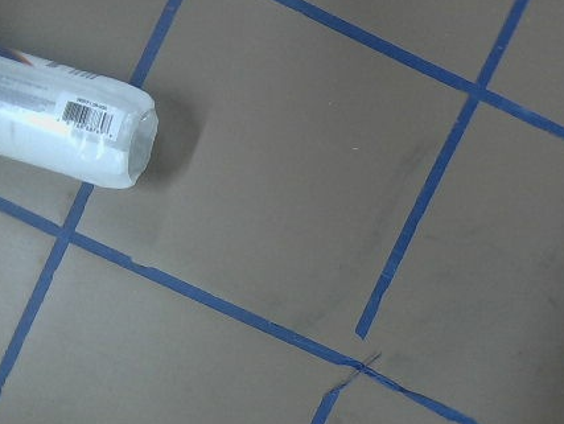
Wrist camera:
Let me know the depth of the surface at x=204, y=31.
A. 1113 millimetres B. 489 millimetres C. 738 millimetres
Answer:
B
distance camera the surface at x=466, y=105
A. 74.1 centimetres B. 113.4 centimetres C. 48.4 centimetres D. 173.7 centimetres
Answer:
C
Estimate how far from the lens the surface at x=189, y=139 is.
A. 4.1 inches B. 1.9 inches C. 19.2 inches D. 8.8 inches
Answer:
C
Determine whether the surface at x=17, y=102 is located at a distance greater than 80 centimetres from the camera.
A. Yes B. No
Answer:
B
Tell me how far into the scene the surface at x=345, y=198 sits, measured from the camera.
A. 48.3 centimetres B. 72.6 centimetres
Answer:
A
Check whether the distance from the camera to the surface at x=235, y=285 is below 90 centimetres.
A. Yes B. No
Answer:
A
